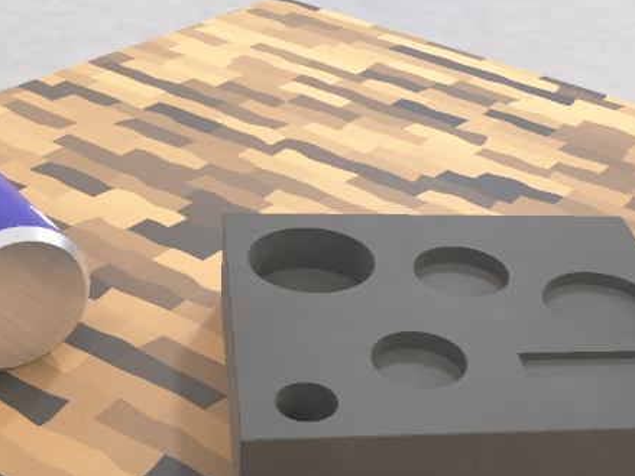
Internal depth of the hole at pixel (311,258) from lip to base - 2 cm
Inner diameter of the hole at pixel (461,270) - 4 cm
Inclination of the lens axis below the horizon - 29 deg
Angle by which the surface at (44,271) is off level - 90 deg
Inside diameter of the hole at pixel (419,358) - 4 cm
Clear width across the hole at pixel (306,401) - 2 cm
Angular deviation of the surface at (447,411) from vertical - 90 deg
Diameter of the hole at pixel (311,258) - 5 cm
